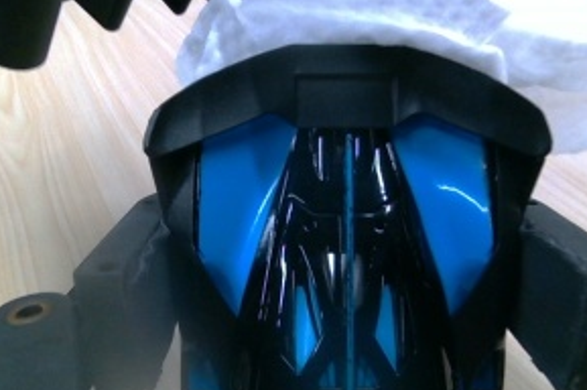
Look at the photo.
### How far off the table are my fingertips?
9.3cm

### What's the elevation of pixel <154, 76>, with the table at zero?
0.0cm

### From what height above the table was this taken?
18.2cm

